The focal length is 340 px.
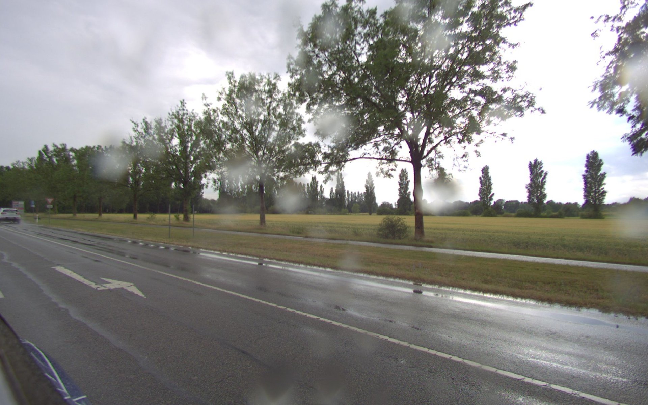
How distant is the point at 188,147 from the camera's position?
35.3 metres

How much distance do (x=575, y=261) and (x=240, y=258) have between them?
11389mm

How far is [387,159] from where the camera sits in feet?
61.6

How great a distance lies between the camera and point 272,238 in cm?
2102

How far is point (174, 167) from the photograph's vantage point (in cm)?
3490

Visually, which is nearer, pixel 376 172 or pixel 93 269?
pixel 93 269

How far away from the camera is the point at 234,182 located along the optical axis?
971 inches

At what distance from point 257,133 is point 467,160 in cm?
1453

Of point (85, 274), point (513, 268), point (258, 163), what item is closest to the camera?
point (85, 274)

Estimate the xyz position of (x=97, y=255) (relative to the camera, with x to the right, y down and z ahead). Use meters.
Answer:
(-7.22, 1.71, 10.95)

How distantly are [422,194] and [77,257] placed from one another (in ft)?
49.5

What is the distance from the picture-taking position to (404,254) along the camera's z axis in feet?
40.5

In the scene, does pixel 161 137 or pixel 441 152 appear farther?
pixel 161 137

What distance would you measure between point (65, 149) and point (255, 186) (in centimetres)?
5492

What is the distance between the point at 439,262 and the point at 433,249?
4621 millimetres

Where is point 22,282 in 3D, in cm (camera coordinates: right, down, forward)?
(-601, 159, 682)

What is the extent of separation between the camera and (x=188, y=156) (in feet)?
113

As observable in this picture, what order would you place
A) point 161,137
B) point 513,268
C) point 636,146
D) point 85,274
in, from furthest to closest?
1. point 161,137
2. point 636,146
3. point 513,268
4. point 85,274

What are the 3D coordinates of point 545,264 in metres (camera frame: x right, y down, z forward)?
(6.58, 1.79, 9.77)

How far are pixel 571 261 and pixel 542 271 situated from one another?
12.8ft

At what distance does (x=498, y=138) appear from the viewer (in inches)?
776

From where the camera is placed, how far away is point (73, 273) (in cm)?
771

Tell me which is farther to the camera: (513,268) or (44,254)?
(44,254)
